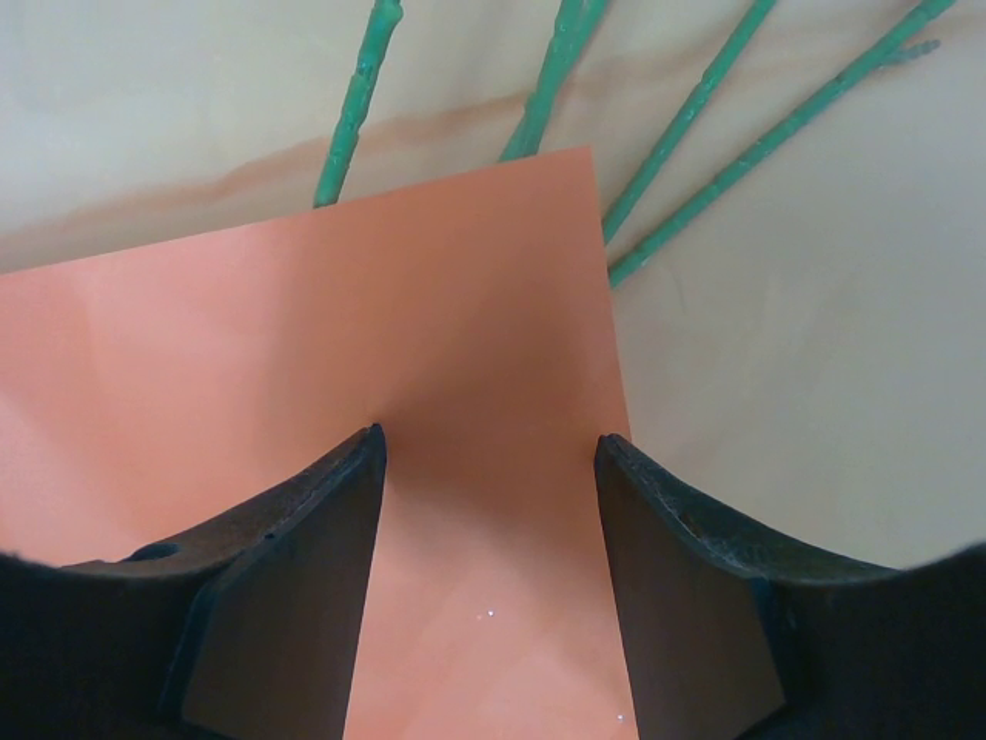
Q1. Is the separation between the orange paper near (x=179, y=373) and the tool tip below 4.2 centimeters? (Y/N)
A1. N

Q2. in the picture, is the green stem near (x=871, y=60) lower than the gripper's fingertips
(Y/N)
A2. N.

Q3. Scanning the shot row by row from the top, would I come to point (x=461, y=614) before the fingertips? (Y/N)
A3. N.

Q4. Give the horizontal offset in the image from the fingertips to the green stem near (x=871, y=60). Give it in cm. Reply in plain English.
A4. The left/right displacement of the green stem near (x=871, y=60) relative to the tool tip is 10.0 centimeters right.

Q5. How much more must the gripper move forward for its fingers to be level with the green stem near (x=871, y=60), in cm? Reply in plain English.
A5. For the fingertips to be even with the green stem near (x=871, y=60), the arm must advance 8.2 centimeters.

